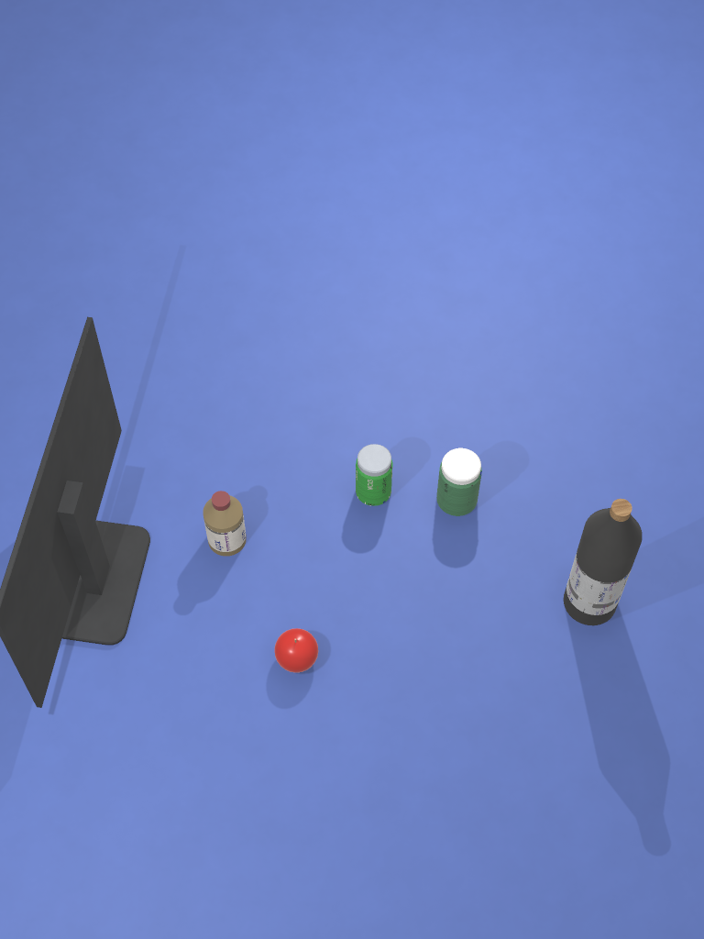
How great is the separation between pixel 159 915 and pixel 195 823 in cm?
14.4

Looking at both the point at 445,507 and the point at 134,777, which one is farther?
the point at 445,507

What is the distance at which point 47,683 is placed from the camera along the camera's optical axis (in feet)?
6.904

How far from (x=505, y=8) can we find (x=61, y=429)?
159.2 cm

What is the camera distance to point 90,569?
2.185 meters

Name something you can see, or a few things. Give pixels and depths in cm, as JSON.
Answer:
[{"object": "bottle", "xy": [225, 524], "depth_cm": 222.7}]

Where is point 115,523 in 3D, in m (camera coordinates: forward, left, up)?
(2.333, 0.403, -0.091)

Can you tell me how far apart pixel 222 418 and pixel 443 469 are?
0.438 m

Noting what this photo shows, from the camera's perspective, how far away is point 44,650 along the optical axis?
6.779ft

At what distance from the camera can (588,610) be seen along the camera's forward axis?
7.220 feet

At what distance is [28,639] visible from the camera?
198.0 centimetres

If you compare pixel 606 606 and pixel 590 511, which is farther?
pixel 590 511

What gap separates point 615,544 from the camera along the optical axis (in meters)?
2.032

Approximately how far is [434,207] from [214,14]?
28.81 inches

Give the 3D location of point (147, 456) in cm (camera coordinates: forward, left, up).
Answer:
(241.4, 36.1, 2.3)

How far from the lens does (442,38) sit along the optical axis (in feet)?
9.754

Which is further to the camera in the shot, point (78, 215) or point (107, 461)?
point (78, 215)

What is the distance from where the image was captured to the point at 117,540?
231.4 centimetres
